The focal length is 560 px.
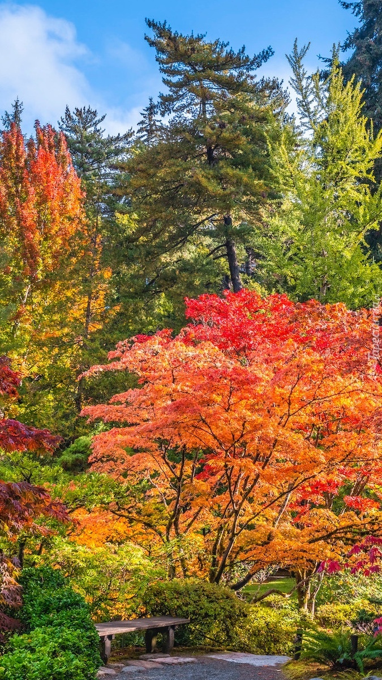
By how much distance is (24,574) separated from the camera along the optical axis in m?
5.57

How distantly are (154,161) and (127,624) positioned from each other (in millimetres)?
14148

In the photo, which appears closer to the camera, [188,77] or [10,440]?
[10,440]

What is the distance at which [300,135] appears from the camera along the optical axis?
938 inches

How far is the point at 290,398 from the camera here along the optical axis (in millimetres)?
6656

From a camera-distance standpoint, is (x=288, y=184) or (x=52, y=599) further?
(x=288, y=184)

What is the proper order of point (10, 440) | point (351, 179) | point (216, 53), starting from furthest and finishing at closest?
point (216, 53) → point (351, 179) → point (10, 440)

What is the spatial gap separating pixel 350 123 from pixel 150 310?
7.92m

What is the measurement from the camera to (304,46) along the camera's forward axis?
14.7 meters

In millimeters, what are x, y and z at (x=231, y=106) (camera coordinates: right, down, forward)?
(1256, -7278, 17422)

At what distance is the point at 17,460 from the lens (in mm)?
7422

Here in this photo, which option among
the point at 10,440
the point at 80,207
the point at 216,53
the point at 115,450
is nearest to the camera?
the point at 10,440

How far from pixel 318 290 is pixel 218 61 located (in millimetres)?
7986

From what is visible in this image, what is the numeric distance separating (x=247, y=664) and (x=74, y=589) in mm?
2281

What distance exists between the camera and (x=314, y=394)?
6.74m

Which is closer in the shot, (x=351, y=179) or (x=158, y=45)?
(x=351, y=179)

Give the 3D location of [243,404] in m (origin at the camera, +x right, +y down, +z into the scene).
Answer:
(0.64, 0.79, 6.86)

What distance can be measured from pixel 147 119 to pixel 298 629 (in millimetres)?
25584

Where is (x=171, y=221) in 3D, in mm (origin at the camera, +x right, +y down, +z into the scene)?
(-607, -3739, 17578)

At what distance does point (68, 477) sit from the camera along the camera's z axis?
329 inches

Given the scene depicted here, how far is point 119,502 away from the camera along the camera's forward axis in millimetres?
8789

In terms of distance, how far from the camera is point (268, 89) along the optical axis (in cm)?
1862

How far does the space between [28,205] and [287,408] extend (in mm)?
14801
